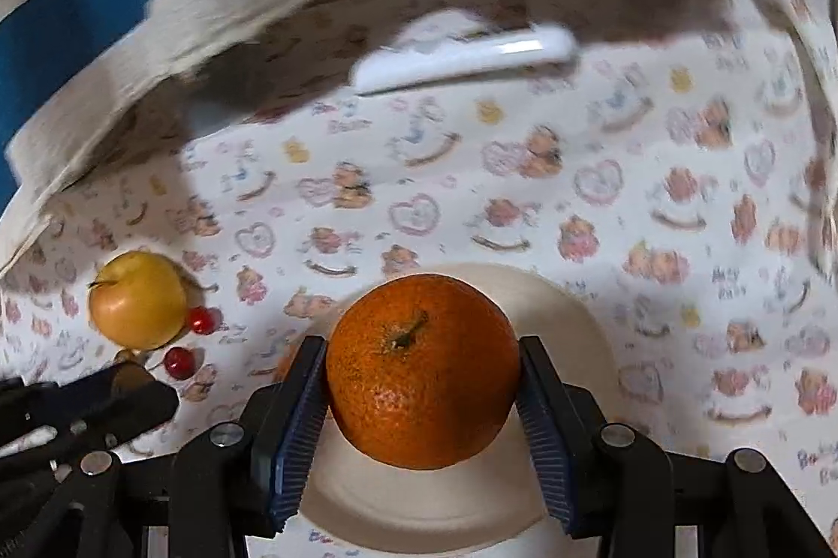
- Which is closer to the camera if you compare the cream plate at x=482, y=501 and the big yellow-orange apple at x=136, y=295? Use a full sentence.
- Between the cream plate at x=482, y=501 and the big yellow-orange apple at x=136, y=295, the one closer to the camera is the cream plate.
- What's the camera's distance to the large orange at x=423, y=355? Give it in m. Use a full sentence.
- The large orange at x=423, y=355 appears at a camera distance of 0.097 meters.
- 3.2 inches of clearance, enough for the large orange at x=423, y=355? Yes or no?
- Yes.
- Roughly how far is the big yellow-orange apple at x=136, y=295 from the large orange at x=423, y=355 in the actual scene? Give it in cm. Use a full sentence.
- The big yellow-orange apple at x=136, y=295 and the large orange at x=423, y=355 sit about 32.1 centimeters from each other.
